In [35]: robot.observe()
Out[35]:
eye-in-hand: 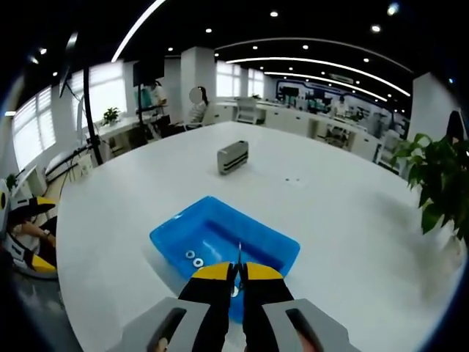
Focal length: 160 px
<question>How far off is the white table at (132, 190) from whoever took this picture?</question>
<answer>The white table at (132, 190) appears at a camera distance of 34.9 centimeters.</answer>
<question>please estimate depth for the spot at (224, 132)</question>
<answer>From the viewpoint of this photo, the spot at (224, 132) is 82.2 centimeters away.</answer>
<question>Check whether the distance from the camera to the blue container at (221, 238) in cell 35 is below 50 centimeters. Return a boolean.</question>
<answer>True</answer>
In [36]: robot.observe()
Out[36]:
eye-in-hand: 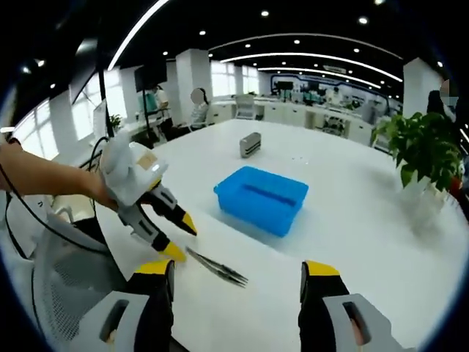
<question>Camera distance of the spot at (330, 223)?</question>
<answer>Seen from the camera, the spot at (330, 223) lies at a depth of 28.2 centimeters.</answer>
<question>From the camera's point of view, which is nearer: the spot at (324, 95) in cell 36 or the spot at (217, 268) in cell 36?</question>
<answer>Between the spot at (324, 95) in cell 36 and the spot at (217, 268) in cell 36, the one closer to the camera is the spot at (217, 268) in cell 36.</answer>
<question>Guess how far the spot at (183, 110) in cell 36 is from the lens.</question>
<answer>The distance from the camera to the spot at (183, 110) in cell 36 is 391.0 centimeters.</answer>
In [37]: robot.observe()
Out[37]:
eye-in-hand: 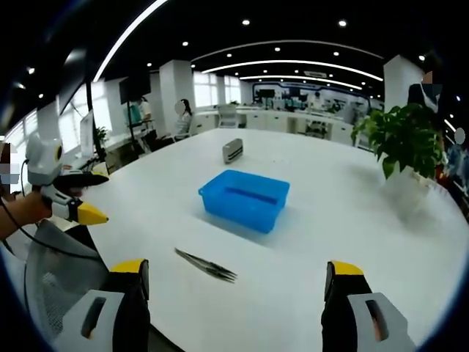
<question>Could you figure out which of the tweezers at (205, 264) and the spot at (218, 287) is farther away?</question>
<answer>Of the two, the tweezers at (205, 264) and the spot at (218, 287), the farther is the tweezers at (205, 264).</answer>
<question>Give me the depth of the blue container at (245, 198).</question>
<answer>The blue container at (245, 198) lies at roughly 37.5 centimeters from the camera.</answer>
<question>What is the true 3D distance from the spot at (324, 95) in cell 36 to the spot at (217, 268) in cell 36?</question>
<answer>A straight line from the spot at (324, 95) in cell 36 to the spot at (217, 268) in cell 36 would be 570.5 centimeters long.</answer>
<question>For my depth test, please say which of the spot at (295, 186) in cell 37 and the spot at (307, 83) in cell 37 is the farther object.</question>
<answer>Out of the spot at (295, 186) in cell 37 and the spot at (307, 83) in cell 37, the one further from the camera is the spot at (307, 83) in cell 37.</answer>
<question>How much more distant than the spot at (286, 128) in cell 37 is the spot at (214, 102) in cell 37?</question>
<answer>Seen from the camera, the spot at (214, 102) in cell 37 lies further off than the spot at (286, 128) in cell 37 by about 313.1 centimeters.</answer>
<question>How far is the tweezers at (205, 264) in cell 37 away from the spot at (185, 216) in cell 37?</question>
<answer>The spot at (185, 216) in cell 37 lies at a distance from the tweezers at (205, 264) in cell 37 of about 13.8 centimeters.</answer>
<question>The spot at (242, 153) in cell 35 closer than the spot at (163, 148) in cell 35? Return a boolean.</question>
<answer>True</answer>
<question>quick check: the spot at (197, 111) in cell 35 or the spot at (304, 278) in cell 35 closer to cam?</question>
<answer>Looking at the spot at (197, 111) in cell 35 and the spot at (304, 278) in cell 35, what sits nearer the lens is the spot at (304, 278) in cell 35.</answer>
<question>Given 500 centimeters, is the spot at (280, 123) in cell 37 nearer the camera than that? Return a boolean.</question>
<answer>True</answer>
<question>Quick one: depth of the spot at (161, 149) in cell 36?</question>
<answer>By my estimate, the spot at (161, 149) in cell 36 is 71.0 centimeters from the camera.</answer>
